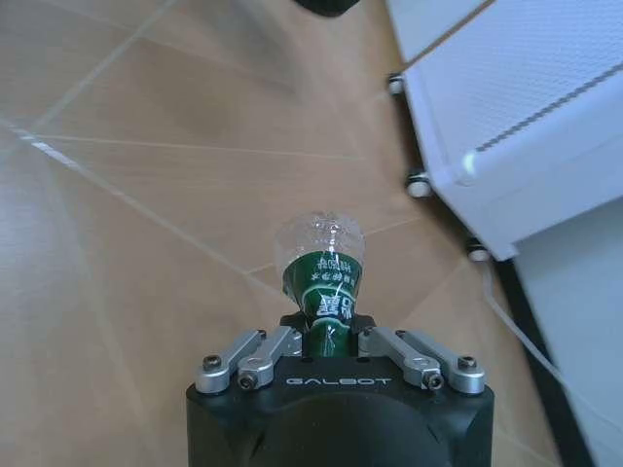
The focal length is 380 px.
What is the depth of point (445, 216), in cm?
98.8
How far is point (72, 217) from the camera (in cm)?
26.9
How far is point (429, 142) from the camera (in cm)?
87.3
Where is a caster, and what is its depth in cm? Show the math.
Pixel: (477, 250)
Opposite edges: (466, 242), (485, 261)
Span in pixels = √((485 − 466)² + (261 − 242)²) = 27 px
Physical span ≈ 6.7 cm
Distance from the camera = focal length × physical span ÷ span in pixels = 380 × 6.7 ÷ 27 = 94.3 cm
